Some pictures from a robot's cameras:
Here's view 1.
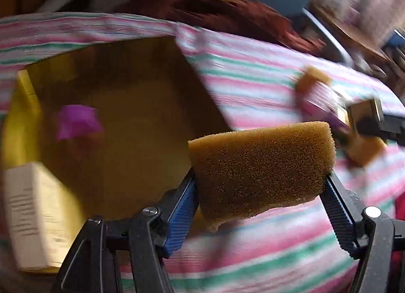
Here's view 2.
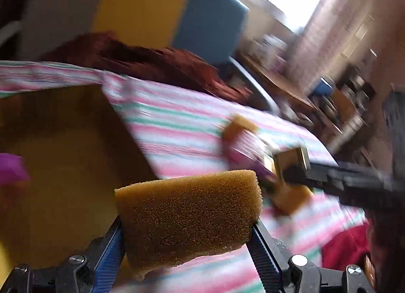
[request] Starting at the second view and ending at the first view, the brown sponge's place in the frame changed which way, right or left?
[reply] right
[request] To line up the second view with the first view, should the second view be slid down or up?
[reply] up
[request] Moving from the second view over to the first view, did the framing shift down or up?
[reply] down
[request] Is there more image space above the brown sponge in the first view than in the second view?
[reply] no
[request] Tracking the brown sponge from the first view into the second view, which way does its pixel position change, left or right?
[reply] left
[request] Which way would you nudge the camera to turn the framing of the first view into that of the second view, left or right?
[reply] right
